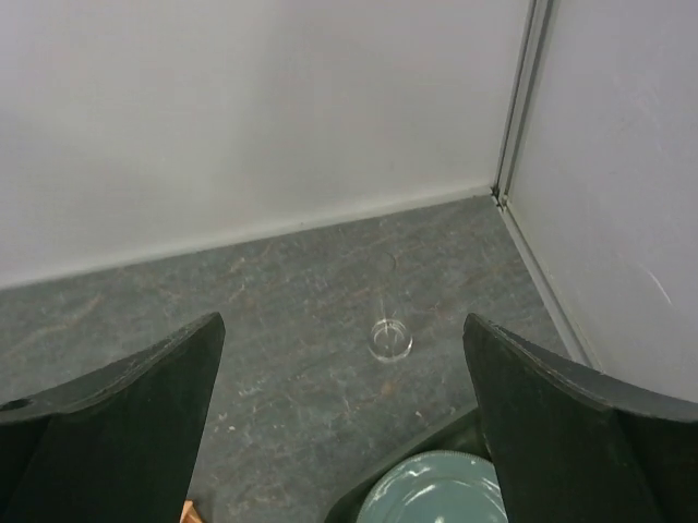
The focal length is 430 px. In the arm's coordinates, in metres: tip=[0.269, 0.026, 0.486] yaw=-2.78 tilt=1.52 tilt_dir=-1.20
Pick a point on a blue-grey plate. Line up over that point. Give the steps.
Blue-grey plate: pixel (440, 485)
Spot straight below the gripper: (401, 506)
Gap right in the image ≈ 0.047 m
Gap up in the image ≈ 0.021 m
Image right, in the arm's axes = (cos(yaw), sin(yaw)) = (cos(-2.78), sin(-2.78)) = (-0.935, -0.354)
Image up, in the arm's axes = (-sin(yaw), cos(yaw)) = (0.354, -0.935)
Move = gap right × image right + gap up × image up = 0.047 × (-0.935, -0.354) + 0.021 × (0.354, -0.935) = (-0.037, -0.036) m
Target = tip + move = (0.269, 0.026) + (-0.037, -0.036) = (0.232, -0.010) m
Length of the move = √((-0.037)² + (-0.036)²) = 0.052 m
Already lined up (within 0.02 m)? 0.052 ≥ 0.02, so no
